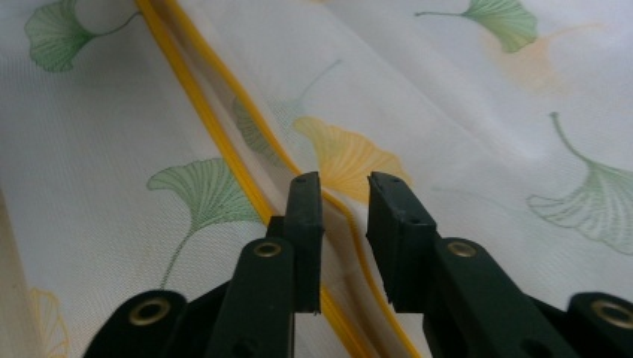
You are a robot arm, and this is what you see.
**Question:** What distance is pixel 247,18 from the camera at? [m] Roughly is fine.
**Answer:** 0.16

**Question:** What depth does the camera see pixel 438,258 at? [m] Roughly is fine.
**Answer:** 0.07

**Question:** Quick one: pixel 318,209 or pixel 241,179, which is farther out from the camera?
**Answer:** pixel 241,179

**Question:** Next, the distance between pixel 318,209 and pixel 391,164. [m] Roughly is fine.
**Answer:** 0.06

**Question:** Give me the direct distance from pixel 241,179 to pixel 438,258. [m] Roughly is fine.
**Answer:** 0.08

**Question:** Roughly how far is pixel 247,18 from pixel 594,117 in the actual scene? [m] Roughly is fine.
**Answer:** 0.16

**Question:** distance camera pixel 391,164
[m] Roughly is fine.
**Answer:** 0.13

